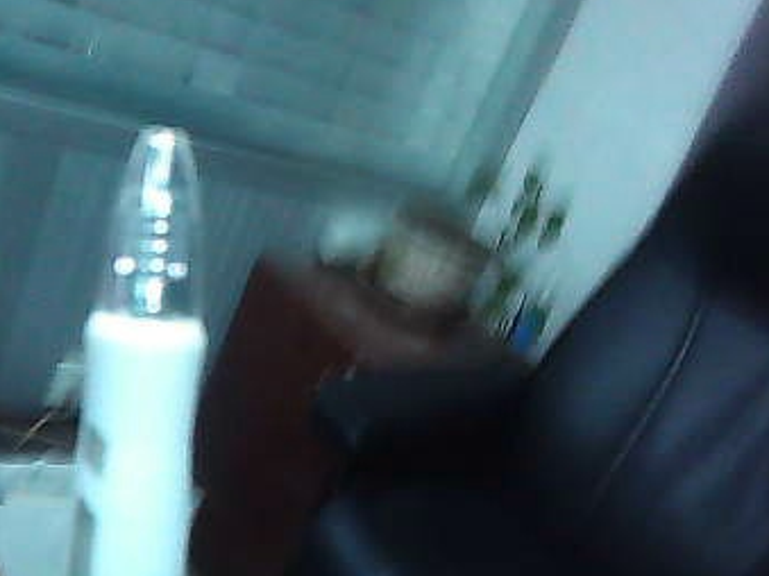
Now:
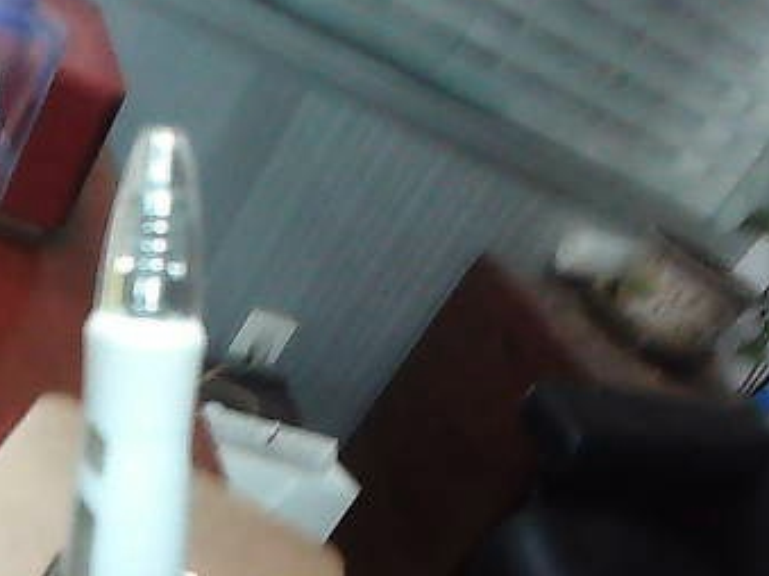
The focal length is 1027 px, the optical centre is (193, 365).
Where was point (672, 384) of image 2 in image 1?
[437, 346]
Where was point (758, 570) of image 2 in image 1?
[536, 497]
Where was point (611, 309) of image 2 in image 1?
[375, 289]
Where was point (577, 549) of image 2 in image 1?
[380, 525]
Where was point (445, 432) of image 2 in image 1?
[258, 431]
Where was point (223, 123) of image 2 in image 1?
out of view
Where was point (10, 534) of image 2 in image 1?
out of view
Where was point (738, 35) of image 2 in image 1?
[429, 24]
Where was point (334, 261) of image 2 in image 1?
hidden
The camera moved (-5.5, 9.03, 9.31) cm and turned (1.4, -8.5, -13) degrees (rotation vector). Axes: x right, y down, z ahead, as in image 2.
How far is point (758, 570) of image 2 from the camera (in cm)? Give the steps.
Same point in image 1: (536, 497)
Lens distortion: small
Corrected for the turn = (536, 497) rotated by (-1.4, 8.5, 13) degrees = (671, 628)
Parallax in x = 671 − 758 = -87 px
Pixels from centre = 671 − 193 = 478 px
Depth = (focal length × move right − pixels from centre × move ahead) / parallax = (1027 × (-5.5) − 478 × 9.31) / (-87) = (-5648.5 − 4450.18) / (-87) = -10098.68 / (-87) = 116.1 cm
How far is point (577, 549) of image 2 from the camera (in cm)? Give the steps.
Same point in image 1: (380, 525)
Lens distortion: small
Corrected for the turn = (380, 525) rotated by (-1.4, 8.5, 13) degrees = (497, 614)
Parallax in x = 497 − 577 = -80 px
Pixels from centre = 497 − 193 = 304 px
Depth = (focal length × move right − pixels from centre × move ahead) / parallax = (1027 × (-5.5) − 304 × 9.31) / (-80) = (-5648.5 − 2830.24) / (-80) = -8478.74 / (-80) = 106.0 cm
